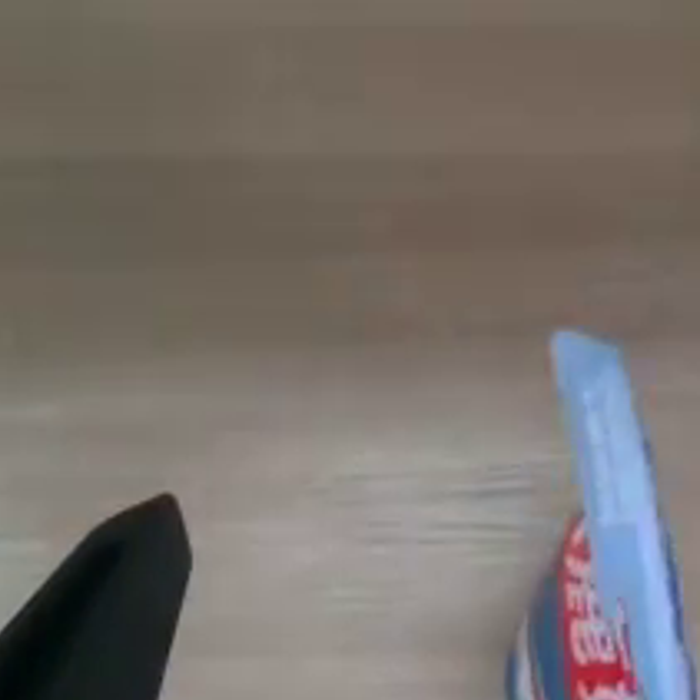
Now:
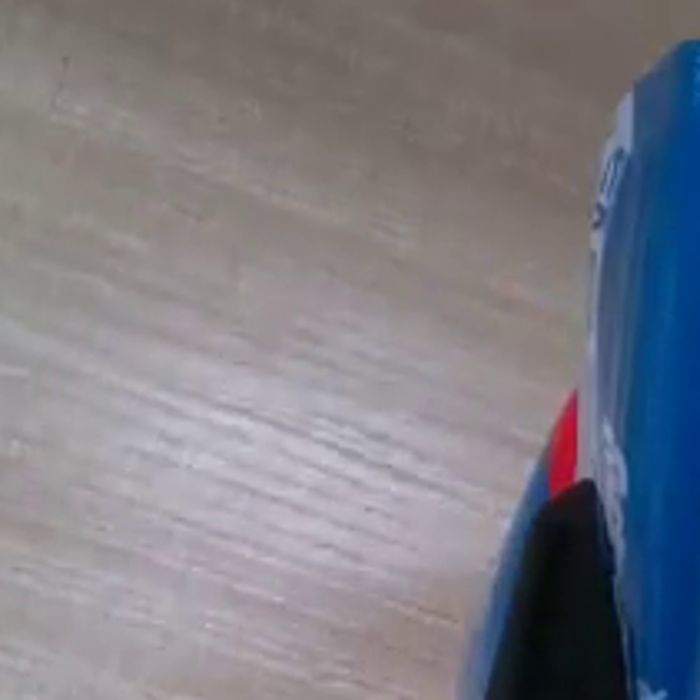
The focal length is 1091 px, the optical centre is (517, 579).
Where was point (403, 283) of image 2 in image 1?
[349, 426]
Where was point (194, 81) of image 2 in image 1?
[185, 359]
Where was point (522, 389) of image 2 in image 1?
[446, 460]
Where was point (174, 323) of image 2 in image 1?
[226, 506]
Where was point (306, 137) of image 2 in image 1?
[261, 362]
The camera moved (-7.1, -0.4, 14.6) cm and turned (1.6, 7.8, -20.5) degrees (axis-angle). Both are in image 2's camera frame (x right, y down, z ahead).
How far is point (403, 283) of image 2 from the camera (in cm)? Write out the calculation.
Match in image 1: (349, 426)
Lens distortion: small
Corrected for the turn = (349, 426) rotated by (-1.6, -7.8, 20.5) degrees = (258, 376)
Parallax in x = 258 − 403 = -145 px
Pixels from centre = 258 − 517 = -259 px
Depth = (focal length × move right − pixels from centre × move ahead) ÷ parallax = (1091 × (-7.1) − (-259) × 14.6) ÷ (-145) = (-7746.1 − (-3781.4)) ÷ (-145) = -3964.7 ÷ (-145) = 27.3 cm
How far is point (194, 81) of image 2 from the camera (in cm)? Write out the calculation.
Match in image 1: (185, 359)
Lens distortion: small
Corrected for the turn = (185, 359) rotated by (-1.6, -7.8, 20.5) degrees = (120, 247)
Parallax in y = 247 − 81 = 166 px
Pixels from centre = 247 − 579 = -332 px
Depth = (focal length × move down − pixels from centre × move ahead) ÷ parallax = (1091 × (-0.4) − (-332) × 14.6) ÷ 166 = (-436.4 − (-4847.2)) ÷ 166 = 4410.8 ÷ 166 = 26.6 cm
